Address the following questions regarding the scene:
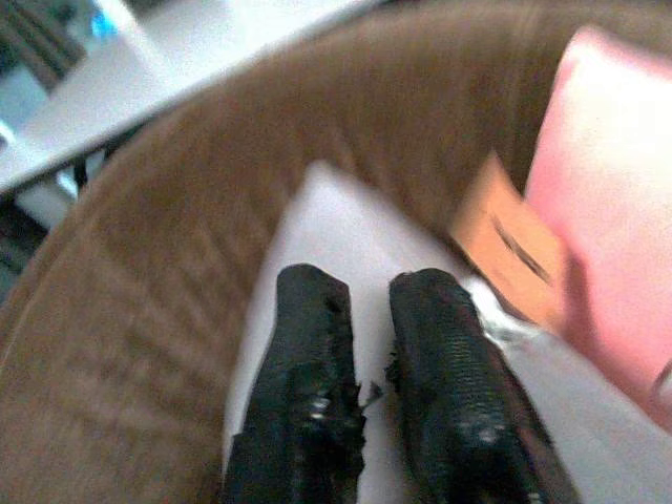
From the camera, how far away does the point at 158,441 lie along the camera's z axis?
0.497m

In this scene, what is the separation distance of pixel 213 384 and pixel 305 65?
383 mm

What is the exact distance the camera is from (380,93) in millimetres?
395

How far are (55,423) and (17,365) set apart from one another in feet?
0.237

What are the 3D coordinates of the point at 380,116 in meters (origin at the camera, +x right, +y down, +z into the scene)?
(0.039, -0.124, 0.396)

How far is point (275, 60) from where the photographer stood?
46.2 centimetres

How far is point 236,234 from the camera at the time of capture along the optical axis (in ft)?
1.505

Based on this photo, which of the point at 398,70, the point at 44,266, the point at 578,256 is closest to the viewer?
the point at 578,256

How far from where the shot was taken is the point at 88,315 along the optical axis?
1.529 feet

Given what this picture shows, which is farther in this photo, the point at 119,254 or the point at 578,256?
the point at 119,254

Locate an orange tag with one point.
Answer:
[513, 253]

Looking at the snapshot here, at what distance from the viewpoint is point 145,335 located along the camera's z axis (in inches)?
18.93

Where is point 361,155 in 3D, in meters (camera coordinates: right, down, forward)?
(0.022, -0.090, 0.410)

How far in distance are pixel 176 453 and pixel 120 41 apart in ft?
3.295

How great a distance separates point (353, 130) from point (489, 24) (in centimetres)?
15.0

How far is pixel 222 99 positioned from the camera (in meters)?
0.470

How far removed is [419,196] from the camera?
1.316 ft

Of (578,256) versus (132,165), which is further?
(132,165)
